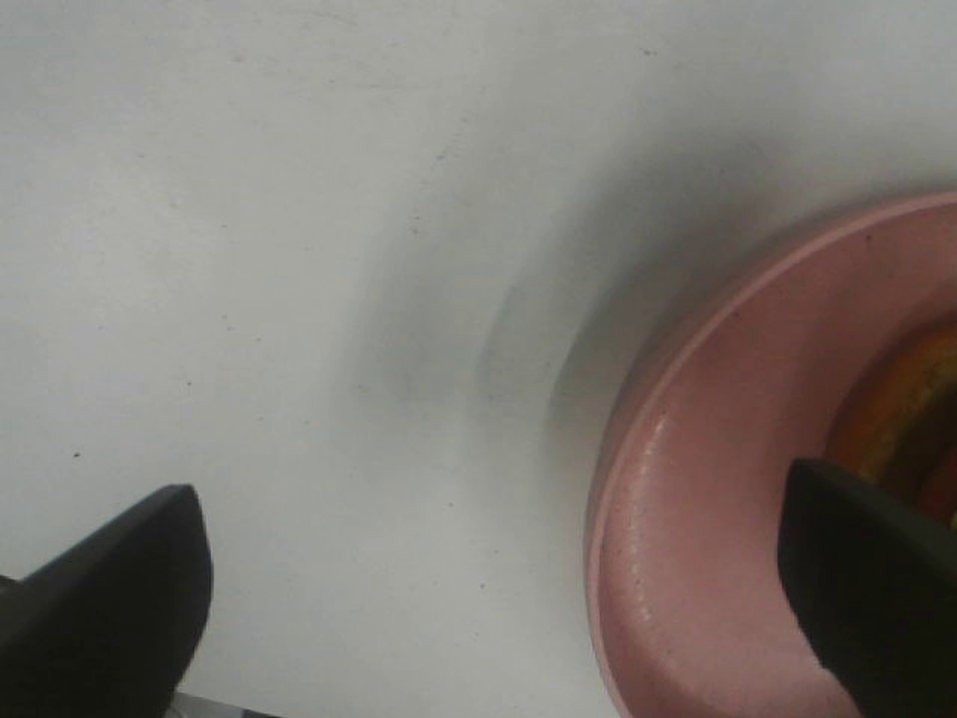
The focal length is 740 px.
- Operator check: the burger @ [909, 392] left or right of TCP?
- Right
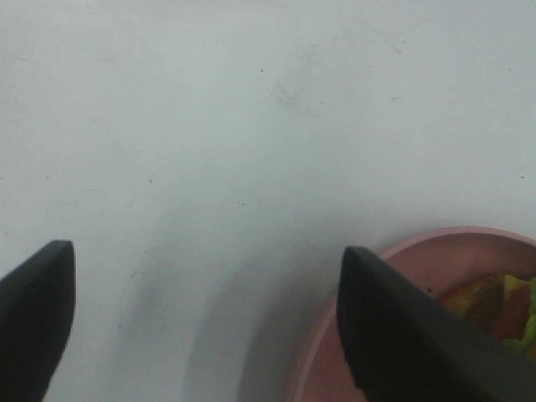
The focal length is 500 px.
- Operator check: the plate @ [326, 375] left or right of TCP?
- Right
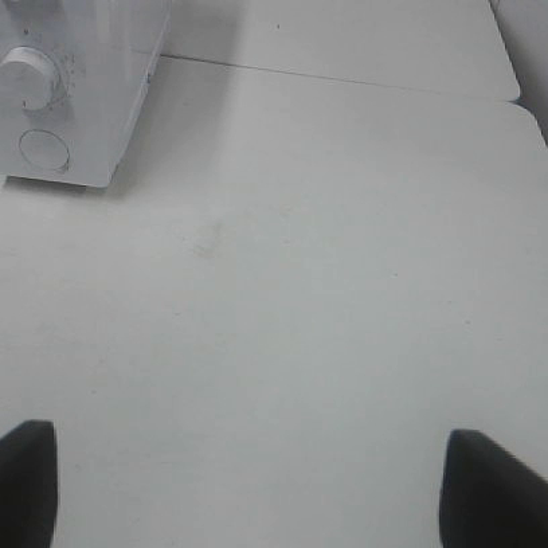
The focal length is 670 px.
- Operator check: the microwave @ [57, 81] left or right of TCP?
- Left
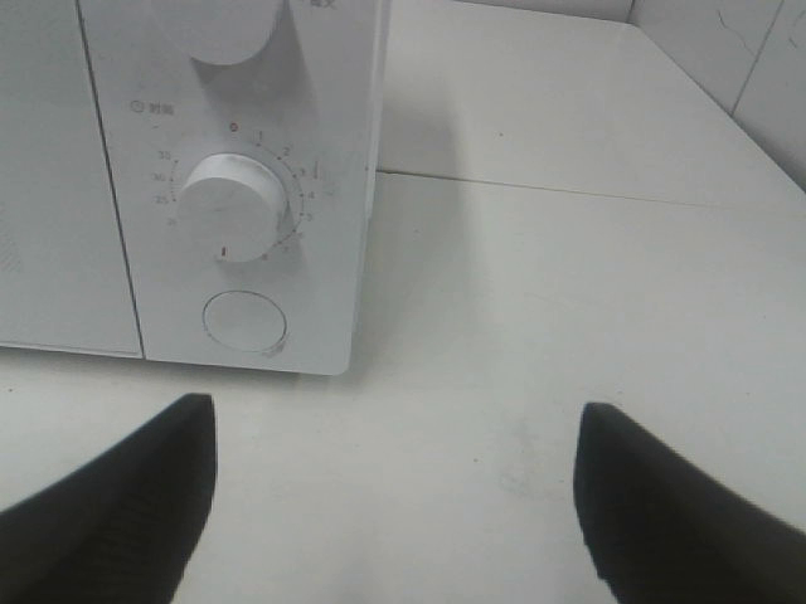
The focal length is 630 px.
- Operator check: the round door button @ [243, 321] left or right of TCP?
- Left
